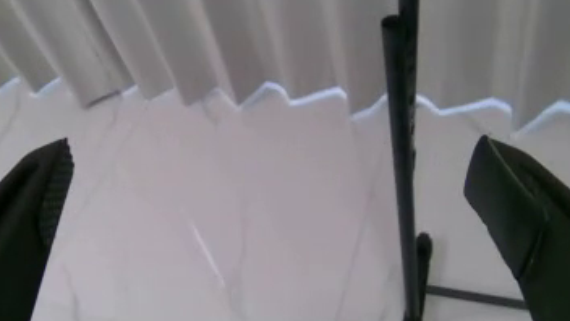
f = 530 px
> Please report the distance between the lens and pixel (x=159, y=36).
150cm
> between pixel (x=418, y=312) and pixel (x=136, y=201) which is further from camera
pixel (x=136, y=201)
> Is it the case that pixel (x=232, y=57) is closer to the camera than pixel (x=191, y=313)?
no
> how far away is pixel (x=183, y=224) from the camera in this shot
137cm
> Taking 200cm as the threshold, is pixel (x=120, y=184) beyond it from the camera?
no
